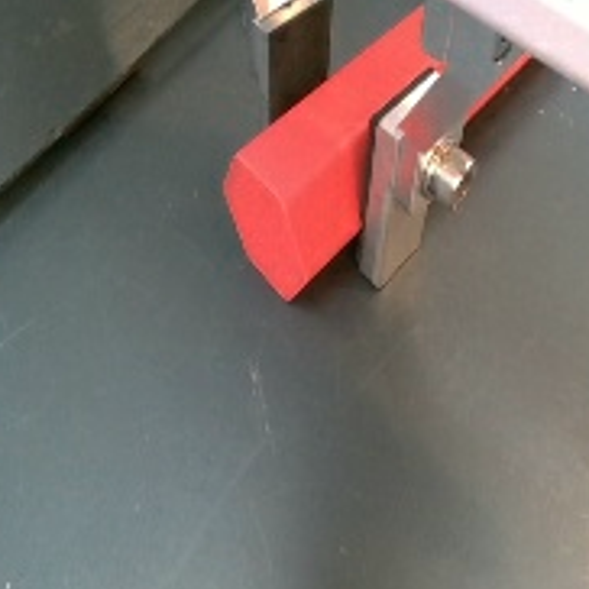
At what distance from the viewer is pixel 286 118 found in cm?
13.5

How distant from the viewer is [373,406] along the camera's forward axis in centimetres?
12.4

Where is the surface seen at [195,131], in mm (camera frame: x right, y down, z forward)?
(-33, -41, 172)

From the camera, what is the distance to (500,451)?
117 mm

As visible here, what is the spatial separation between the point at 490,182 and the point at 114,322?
0.381ft

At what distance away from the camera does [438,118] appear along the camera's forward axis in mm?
113

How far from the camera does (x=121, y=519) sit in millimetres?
113

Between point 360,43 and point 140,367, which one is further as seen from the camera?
point 360,43

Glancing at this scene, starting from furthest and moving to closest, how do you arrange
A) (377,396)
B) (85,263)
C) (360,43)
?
(360,43) > (85,263) > (377,396)

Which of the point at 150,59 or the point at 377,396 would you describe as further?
the point at 150,59

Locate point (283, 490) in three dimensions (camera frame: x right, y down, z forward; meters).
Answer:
(-0.003, 0.033, 0.115)

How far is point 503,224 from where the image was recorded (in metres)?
0.150

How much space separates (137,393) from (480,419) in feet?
0.278

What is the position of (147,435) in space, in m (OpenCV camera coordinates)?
(-0.035, 0.025, 0.122)

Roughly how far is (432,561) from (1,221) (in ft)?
0.463

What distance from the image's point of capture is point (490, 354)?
0.129m

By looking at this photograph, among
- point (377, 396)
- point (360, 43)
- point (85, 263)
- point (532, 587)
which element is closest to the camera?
point (532, 587)

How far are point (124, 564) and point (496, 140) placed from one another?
14.4 cm

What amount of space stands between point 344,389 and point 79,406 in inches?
2.59

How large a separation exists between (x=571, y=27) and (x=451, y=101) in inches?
1.84

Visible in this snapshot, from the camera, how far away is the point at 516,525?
0.359 ft

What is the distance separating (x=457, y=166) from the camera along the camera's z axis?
0.116 m

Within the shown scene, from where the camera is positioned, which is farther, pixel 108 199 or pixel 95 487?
pixel 108 199
